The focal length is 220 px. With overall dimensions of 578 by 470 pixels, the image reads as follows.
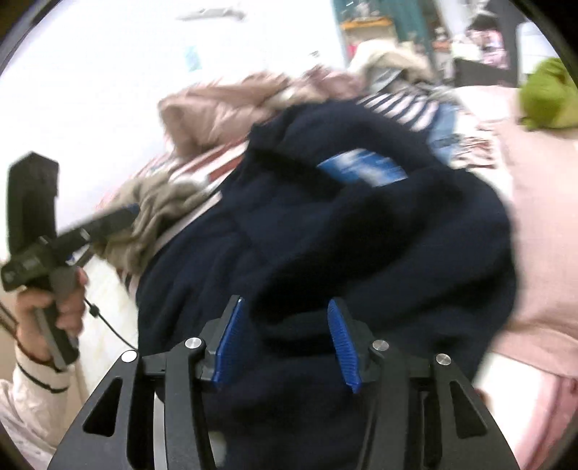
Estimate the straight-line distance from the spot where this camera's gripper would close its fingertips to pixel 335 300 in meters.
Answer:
0.03

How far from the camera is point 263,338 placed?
0.18 meters

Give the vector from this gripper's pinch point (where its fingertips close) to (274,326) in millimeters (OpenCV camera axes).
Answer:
(-10, 33, 53)

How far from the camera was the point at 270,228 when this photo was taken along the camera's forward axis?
278mm

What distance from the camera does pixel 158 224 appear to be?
333 millimetres

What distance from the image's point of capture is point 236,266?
0.827 ft

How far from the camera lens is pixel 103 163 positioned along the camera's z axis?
61.33 inches

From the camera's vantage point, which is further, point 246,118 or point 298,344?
point 246,118

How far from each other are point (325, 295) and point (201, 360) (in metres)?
0.14

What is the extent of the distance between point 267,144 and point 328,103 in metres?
0.12

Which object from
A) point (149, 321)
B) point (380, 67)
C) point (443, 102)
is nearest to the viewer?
point (149, 321)

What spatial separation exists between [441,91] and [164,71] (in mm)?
2642

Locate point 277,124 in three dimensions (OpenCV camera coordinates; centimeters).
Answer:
(-1.3, -20.8, 34.3)

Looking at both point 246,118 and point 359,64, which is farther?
point 359,64

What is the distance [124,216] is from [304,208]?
0.22 meters

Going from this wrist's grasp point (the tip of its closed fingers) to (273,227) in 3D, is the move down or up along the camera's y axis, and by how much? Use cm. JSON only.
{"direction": "up", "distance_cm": 5.9}

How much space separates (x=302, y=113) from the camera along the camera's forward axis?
12.85 inches

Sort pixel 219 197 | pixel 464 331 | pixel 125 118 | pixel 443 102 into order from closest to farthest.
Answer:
pixel 464 331, pixel 219 197, pixel 443 102, pixel 125 118

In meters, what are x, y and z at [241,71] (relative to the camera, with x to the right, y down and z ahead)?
(-0.607, -2.479, 2.399)

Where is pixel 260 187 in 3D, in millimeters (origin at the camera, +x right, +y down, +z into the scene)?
(-35, -85, 321)

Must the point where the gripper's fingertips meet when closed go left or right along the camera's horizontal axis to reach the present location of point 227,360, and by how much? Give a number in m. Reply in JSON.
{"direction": "left", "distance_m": 0.023}

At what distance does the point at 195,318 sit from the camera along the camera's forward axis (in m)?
0.21

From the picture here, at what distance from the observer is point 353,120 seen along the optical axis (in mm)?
257

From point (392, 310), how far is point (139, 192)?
47.1 cm

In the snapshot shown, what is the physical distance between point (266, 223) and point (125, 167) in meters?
2.32

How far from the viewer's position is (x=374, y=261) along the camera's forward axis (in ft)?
0.61

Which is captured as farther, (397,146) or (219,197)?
(219,197)
